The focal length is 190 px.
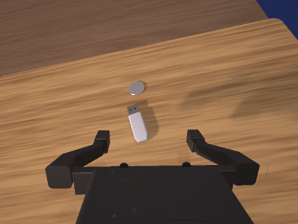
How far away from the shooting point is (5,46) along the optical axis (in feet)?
1.033

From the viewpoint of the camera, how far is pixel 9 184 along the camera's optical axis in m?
0.191

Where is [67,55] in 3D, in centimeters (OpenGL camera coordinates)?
(-12.5, 8.7, -27.9)

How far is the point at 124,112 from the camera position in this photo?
214 mm

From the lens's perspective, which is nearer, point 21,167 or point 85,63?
point 21,167

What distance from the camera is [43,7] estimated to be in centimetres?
36.1

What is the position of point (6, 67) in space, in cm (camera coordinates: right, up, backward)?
(-22.7, 7.1, -28.7)

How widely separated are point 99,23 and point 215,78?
8.48 inches

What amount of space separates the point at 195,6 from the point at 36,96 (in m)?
0.272

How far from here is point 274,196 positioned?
0.510 ft

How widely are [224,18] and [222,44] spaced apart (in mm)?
53

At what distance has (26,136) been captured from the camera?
0.217m

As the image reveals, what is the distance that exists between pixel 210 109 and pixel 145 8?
0.704ft

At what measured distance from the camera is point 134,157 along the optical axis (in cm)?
18.7

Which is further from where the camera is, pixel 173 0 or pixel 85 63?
pixel 173 0

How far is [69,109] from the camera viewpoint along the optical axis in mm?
228

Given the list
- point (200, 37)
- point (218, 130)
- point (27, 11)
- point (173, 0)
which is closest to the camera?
point (218, 130)
